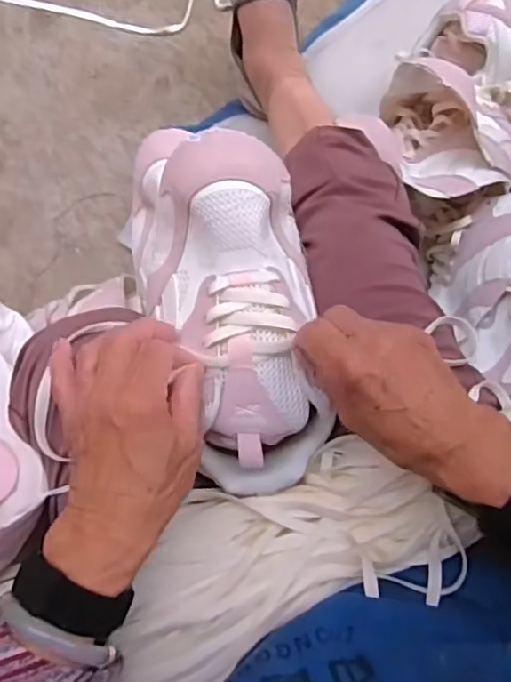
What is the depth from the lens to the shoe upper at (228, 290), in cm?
42.1
